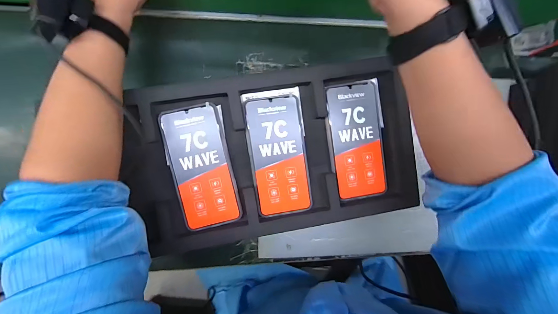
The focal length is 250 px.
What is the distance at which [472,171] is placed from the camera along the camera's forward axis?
0.25 meters

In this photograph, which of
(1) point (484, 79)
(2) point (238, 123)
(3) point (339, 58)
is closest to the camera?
(1) point (484, 79)

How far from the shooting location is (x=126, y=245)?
0.23m

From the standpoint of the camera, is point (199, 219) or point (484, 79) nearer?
point (484, 79)

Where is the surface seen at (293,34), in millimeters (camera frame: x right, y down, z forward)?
(23, -199, 400)

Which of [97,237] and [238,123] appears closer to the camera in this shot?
[97,237]

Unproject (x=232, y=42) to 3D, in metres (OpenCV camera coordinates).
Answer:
(-0.073, -0.182, 0.391)

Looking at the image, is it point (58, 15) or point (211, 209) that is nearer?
point (58, 15)

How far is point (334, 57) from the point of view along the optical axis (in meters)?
0.40

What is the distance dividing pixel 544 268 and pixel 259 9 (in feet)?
1.53

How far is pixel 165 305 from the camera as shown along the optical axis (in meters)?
1.07

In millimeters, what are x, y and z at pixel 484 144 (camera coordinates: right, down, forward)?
(196, -12, 235)

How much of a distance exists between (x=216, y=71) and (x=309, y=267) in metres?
0.41

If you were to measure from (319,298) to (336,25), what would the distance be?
0.39 metres

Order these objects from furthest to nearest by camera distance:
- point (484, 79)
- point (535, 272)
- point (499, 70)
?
point (499, 70) > point (484, 79) > point (535, 272)

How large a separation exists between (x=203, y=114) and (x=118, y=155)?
4.36 inches

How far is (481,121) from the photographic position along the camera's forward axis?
231mm

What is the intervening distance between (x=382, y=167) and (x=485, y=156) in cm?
13.4

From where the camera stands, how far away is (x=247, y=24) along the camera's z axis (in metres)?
0.39

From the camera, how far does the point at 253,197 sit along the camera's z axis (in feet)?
1.11

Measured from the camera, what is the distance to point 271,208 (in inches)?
13.67

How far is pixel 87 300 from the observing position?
186 millimetres

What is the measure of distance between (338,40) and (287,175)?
23.2 centimetres
